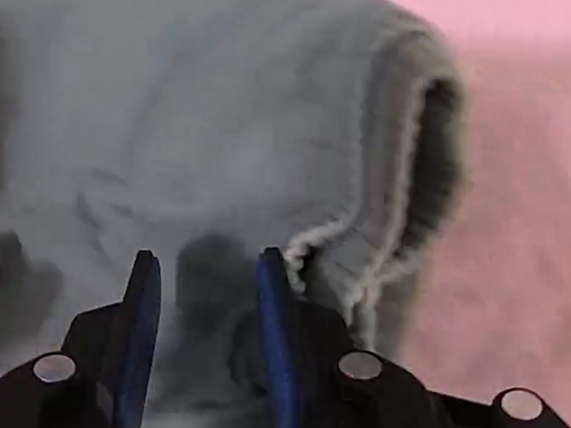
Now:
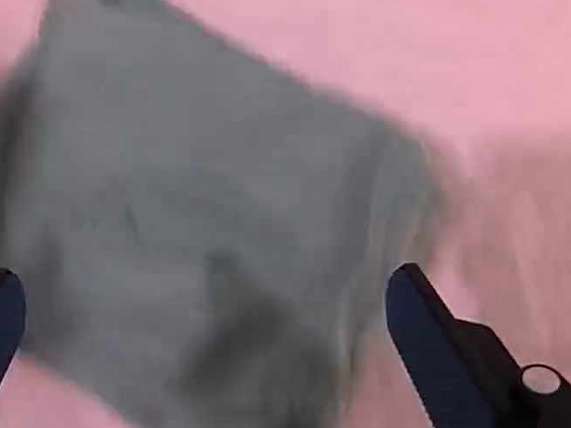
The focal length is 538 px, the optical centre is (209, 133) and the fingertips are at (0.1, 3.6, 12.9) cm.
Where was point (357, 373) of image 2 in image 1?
[391, 329]
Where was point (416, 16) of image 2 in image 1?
out of view
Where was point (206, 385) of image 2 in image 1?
[202, 381]
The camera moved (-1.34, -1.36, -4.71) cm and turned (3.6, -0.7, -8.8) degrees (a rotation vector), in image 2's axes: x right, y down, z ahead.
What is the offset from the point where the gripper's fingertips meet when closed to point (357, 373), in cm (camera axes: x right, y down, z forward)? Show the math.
Match in image 1: (391, 329)
Lens distortion: too large to triangulate
Depth ≈ 18.7 cm
Right of the camera ≈ 5.7 cm
Down from the camera ≈ 9.3 cm
Offset = (right, down, depth) − fingertips = (5.7, 9.3, 18.7) − (0.1, 3.6, 12.9) = (5.6, 5.7, 5.8) cm
Between the fingers? no
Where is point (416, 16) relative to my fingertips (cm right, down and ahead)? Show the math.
Match in image 1: out of view, so can't triangulate
Depth ≈ 25.2 cm
Right of the camera ≈ 10.4 cm
Down from the camera ≈ -5.9 cm
Offset = (right, down, depth) − fingertips = (10.4, -5.9, 25.2) − (0.1, 3.6, 12.9) = (10.3, -9.5, 12.3) cm
Between the fingers? no
